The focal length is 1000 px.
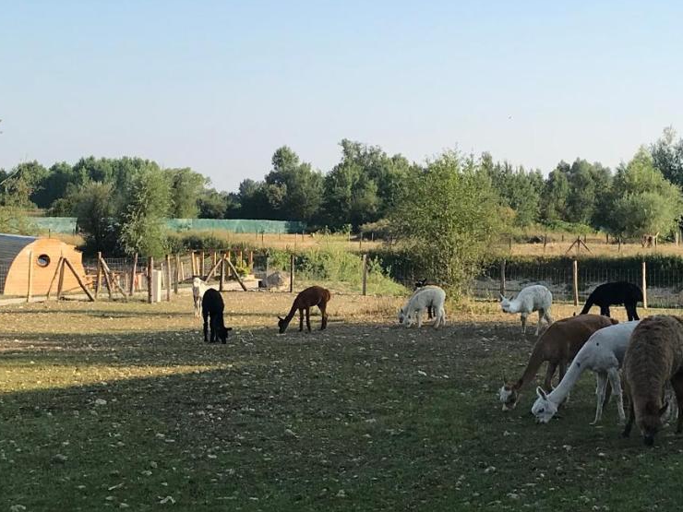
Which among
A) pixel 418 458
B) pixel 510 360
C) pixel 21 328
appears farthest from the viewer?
pixel 21 328

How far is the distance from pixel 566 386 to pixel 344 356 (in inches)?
333

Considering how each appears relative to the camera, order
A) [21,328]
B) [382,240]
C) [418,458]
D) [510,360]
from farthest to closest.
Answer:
[382,240] > [21,328] > [510,360] > [418,458]

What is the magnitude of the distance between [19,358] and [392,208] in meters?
20.0

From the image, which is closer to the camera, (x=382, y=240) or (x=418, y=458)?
(x=418, y=458)

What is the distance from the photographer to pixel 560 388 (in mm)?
13079

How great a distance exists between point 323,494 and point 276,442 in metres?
2.45

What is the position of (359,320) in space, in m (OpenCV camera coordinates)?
(0.58, 2.01, 31.23)

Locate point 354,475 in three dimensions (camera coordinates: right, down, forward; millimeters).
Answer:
(153, 2393, 11002)

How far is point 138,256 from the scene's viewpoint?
71957mm

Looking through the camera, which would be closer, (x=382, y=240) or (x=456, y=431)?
(x=456, y=431)

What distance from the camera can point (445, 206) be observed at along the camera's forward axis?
35.8 meters

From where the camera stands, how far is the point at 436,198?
3596cm

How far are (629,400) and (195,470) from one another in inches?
221

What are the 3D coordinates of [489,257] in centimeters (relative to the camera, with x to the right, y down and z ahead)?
(557, 7, 3726)

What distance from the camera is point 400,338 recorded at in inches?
986

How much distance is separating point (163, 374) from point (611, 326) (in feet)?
27.8

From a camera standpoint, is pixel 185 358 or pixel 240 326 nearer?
pixel 185 358

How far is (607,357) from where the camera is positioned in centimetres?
1303

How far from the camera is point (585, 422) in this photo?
13215 millimetres

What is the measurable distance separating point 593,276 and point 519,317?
2663 cm

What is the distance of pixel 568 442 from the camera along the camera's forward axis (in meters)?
12.1

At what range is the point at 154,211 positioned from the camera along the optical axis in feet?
239
